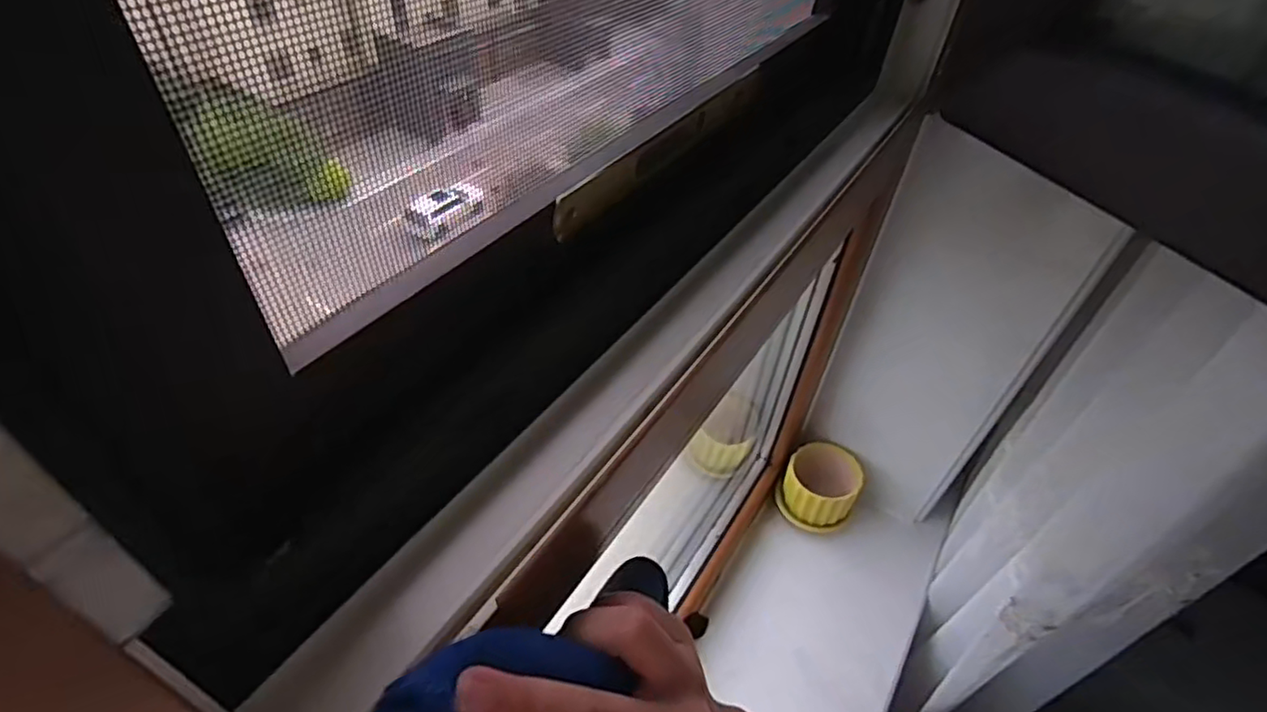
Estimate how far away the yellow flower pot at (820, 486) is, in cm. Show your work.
Endpoints: (839, 444), (798, 527)
Physical size ≈ 11.2 cm
Size in pixels = √((839 − 798)² + (527 − 444)²) = 93 px
Focal length ≈ 630 px
Depth = focal length × physical size ÷ size in pixels = 630 × 11.2 ÷ 93 = 75.9 cm
